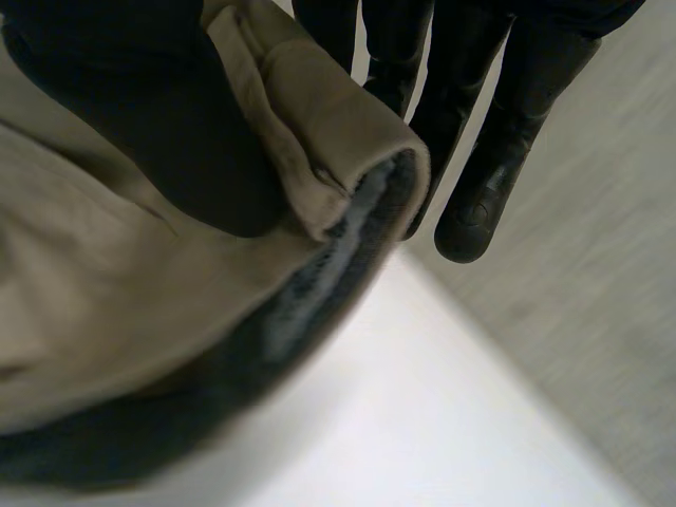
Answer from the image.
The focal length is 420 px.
Depth of point 655,386 from the viewer in cm? Roughly is fine. Digits only.
Answer:
54
What's the z-distance of point 520,181 from the camera in cm? Roughly is fine. Digits only.
Answer:
62
Check whether the distance from the camera to point 576,466 exceeds 120cm.
Answer:
Nope.
What depth does the camera see point 541,231 at in cm? Roughly is fine. Digits only.
Answer:
60
camera to point 632,66 distance pls
Report lengths in cm. Roughly is fine. Digits only.
Answer:
54
Checking: how far is point 584,339 from my camera right now in cm? Roughly is fine. Digits only.
Answer:
58
distance point 584,339 and point 541,231
Report lengths in cm. Roughly is fine. Digits only.
Answer:
16
